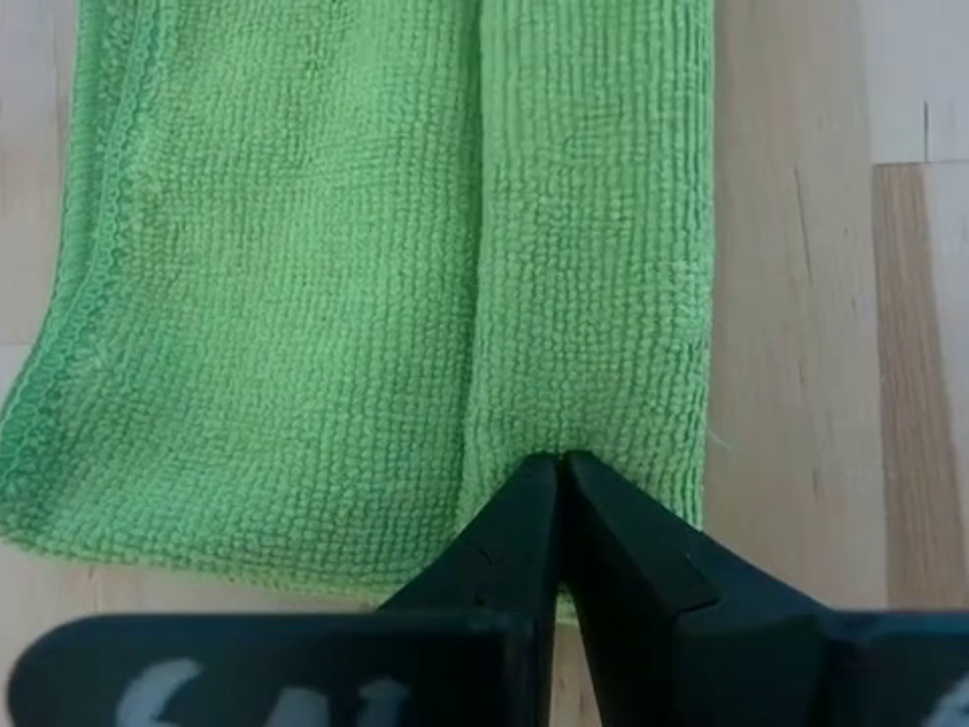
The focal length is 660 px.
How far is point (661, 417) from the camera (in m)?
0.103
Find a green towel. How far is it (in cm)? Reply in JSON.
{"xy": [382, 289], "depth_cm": 11.5}
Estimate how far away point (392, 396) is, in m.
0.113
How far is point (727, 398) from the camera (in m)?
0.109
